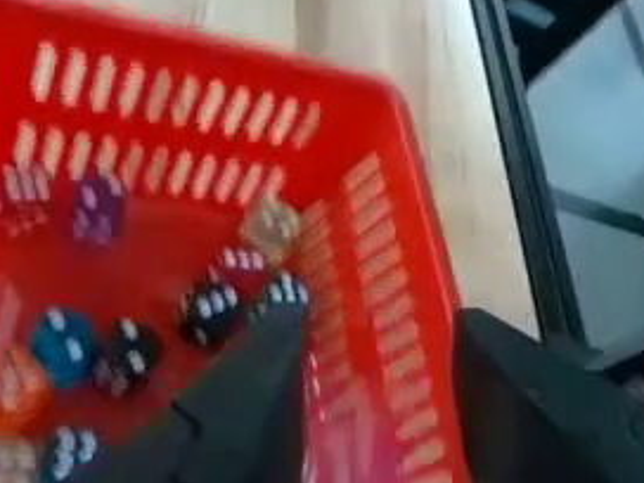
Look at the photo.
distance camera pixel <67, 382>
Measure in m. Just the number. 0.178
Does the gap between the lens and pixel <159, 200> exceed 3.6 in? Yes.
